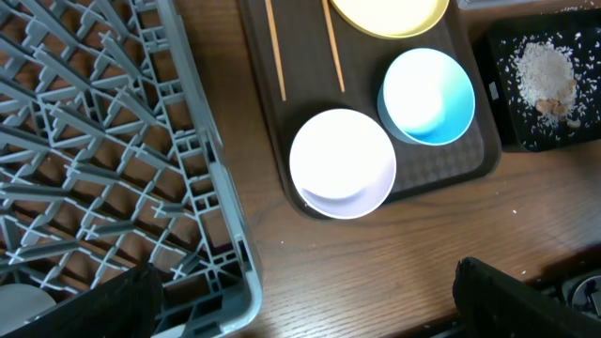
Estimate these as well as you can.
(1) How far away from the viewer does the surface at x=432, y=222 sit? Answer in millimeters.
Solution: Approximately 391 mm
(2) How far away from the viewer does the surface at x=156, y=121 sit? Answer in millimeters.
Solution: Approximately 331 mm
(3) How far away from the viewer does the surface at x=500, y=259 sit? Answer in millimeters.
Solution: Approximately 401 mm
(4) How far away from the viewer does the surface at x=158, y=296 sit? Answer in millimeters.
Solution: Approximately 97 mm
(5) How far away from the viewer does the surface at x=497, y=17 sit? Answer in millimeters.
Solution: Approximately 450 mm
